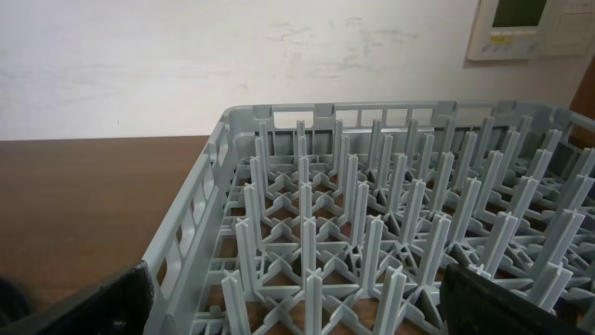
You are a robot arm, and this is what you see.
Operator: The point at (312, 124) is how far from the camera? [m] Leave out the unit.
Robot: 0.506
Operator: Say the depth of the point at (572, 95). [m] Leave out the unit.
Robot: 0.610
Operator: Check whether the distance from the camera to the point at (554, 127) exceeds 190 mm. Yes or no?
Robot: Yes.
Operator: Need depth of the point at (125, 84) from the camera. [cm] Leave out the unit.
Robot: 58.3
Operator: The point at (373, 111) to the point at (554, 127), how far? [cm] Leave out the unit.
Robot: 27.3
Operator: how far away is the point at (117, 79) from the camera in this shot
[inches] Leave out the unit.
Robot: 22.8
